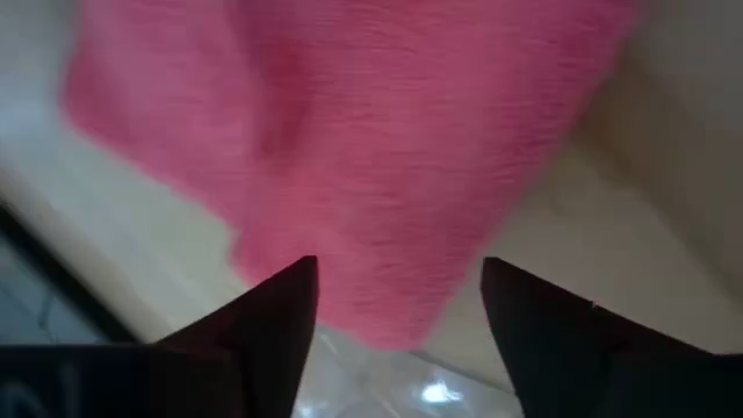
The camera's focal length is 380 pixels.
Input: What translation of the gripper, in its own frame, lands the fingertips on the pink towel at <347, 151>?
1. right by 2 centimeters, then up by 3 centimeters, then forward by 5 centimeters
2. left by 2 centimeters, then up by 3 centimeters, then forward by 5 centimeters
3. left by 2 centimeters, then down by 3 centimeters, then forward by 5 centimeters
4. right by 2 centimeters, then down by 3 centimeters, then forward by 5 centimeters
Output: 2. left by 2 centimeters, then up by 3 centimeters, then forward by 5 centimeters
